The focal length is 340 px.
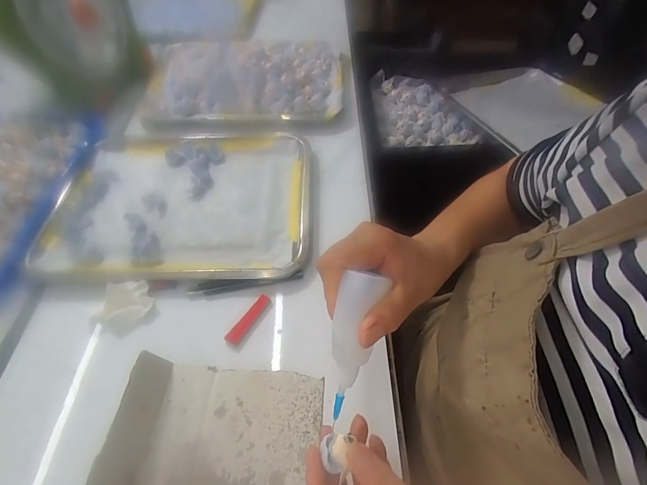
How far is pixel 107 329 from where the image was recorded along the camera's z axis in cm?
37.6

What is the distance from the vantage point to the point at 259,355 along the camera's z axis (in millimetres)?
365

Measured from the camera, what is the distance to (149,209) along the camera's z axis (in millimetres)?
467

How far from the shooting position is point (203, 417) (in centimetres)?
32.3

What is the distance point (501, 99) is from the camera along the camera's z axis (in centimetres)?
74.9

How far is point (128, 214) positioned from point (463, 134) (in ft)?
1.965

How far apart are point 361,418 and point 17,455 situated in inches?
12.44

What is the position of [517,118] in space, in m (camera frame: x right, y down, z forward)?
(0.437, -0.279, 0.773)

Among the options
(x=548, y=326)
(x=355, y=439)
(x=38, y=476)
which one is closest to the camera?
(x=548, y=326)

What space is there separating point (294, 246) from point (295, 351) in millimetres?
132

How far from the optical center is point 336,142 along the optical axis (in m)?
0.563

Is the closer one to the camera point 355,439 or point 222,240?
point 355,439

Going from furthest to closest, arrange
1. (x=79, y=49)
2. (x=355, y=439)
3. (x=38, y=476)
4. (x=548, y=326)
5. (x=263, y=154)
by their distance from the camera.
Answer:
1. (x=79, y=49)
2. (x=263, y=154)
3. (x=38, y=476)
4. (x=355, y=439)
5. (x=548, y=326)

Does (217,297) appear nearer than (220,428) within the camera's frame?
No

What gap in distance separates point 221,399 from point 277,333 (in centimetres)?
8.4

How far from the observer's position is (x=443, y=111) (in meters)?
0.711

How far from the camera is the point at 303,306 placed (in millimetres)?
389

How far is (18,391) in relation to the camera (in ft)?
1.128

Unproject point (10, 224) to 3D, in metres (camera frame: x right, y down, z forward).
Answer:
(-0.400, -0.023, 0.438)

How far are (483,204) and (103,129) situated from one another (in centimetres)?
62.4

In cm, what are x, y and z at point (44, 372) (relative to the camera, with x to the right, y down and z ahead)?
(-28.8, 13.4, 35.5)

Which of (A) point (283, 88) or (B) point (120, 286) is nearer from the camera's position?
(B) point (120, 286)

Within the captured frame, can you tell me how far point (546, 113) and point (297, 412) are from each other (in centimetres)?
81.6
